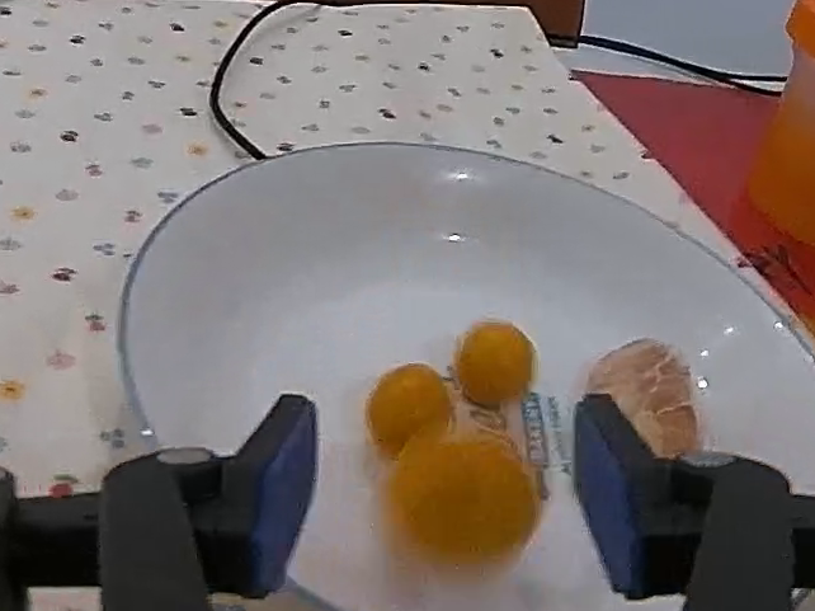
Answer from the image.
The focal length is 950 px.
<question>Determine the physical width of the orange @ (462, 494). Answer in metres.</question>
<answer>0.032 metres.</answer>
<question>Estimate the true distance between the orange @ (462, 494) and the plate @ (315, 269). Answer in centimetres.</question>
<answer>12.0 centimetres.</answer>
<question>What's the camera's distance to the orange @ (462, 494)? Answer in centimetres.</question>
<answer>18.6 centimetres.</answer>
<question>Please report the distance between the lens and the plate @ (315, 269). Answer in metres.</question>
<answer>0.291 metres.</answer>
